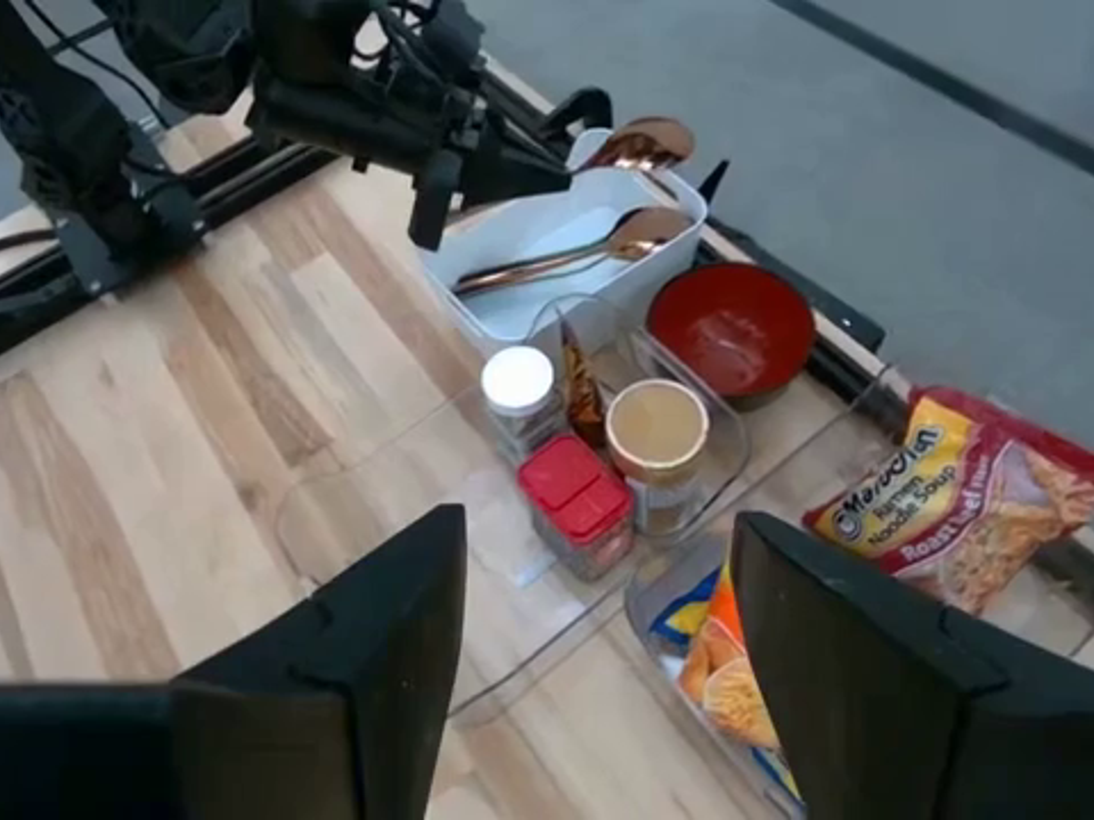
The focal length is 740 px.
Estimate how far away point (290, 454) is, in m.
0.587
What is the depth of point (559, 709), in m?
0.467
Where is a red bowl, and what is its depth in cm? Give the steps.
Pixel: (732, 322)
Endpoints: (684, 275), (793, 375)
Span in pixels = √((793 − 684)² + (375 − 275)²) = 148 px
Actual span ≈ 10.9 cm
Depth = focal length × actual span ÷ span in pixels = 740 × 10.9 ÷ 148 = 54.5 cm
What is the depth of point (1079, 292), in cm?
155.6
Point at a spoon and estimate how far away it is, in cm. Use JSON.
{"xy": [648, 226], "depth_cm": 56.0}
